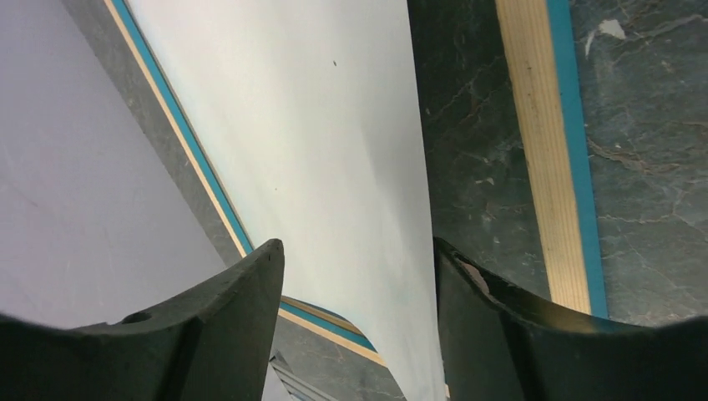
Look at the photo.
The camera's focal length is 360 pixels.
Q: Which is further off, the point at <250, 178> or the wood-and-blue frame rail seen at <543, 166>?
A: The point at <250, 178>
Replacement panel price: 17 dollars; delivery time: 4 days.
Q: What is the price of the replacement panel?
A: 17 dollars
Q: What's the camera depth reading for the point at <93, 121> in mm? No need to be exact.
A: Roughly 512 millimetres
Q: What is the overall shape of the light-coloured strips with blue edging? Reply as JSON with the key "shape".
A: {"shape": "long and straight"}
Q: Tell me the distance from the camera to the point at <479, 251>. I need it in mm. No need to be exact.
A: Roughly 189 millimetres
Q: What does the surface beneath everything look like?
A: It is a dark grey, marble-like surface with pale veins.
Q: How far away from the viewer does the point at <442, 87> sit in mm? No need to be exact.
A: Roughly 156 millimetres
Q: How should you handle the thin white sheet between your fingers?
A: Grip it gently, without creasing it.
